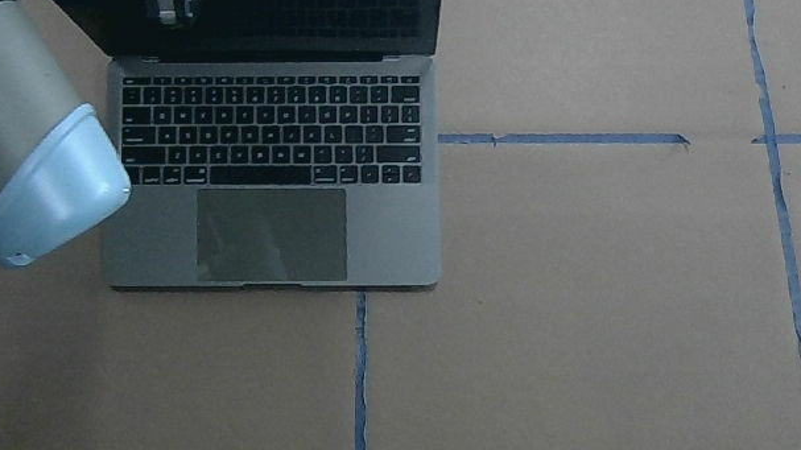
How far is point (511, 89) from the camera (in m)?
0.920
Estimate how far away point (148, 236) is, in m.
0.844
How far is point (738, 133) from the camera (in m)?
0.903
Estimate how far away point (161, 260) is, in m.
0.839
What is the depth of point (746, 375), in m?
0.819
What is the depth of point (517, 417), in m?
0.802
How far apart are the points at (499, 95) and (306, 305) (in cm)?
28.6
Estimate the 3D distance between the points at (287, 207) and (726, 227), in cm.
41.2
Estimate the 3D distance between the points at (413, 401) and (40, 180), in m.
0.468
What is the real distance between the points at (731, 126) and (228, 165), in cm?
48.8
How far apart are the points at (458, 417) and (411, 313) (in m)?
0.102
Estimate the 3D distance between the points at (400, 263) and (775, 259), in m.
0.349
